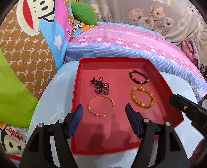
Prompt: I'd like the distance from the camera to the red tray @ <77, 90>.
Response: 18 centimeters

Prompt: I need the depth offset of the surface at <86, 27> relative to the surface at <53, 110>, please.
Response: 35 centimeters

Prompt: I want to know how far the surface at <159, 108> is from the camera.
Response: 17 centimeters

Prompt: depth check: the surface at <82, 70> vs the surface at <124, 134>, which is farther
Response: The surface at <82, 70>

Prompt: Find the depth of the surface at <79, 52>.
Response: 32 centimeters

